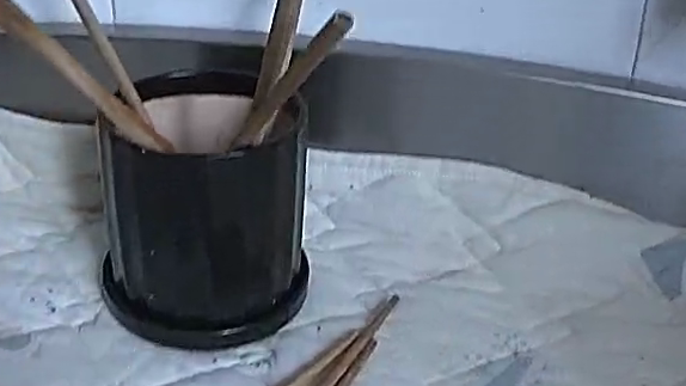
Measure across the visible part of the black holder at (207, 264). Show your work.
True size ≈ 9.7 cm
Opposite edges: (106, 226), (301, 222)
Size in the image = √((301 - 106)² + (226 - 222)²) = 195 px
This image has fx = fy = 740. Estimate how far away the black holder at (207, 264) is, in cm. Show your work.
Distance = focal length · true size / size in the image = 740 · 9.7 / 195 = 36.8 cm
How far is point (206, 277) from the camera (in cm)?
35.3
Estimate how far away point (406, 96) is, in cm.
41.6
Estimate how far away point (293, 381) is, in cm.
34.7
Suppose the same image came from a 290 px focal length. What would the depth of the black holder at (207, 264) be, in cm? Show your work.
Distance = focal length · true size / size in the image = 290 · 9.7 / 195 = 14.4 cm
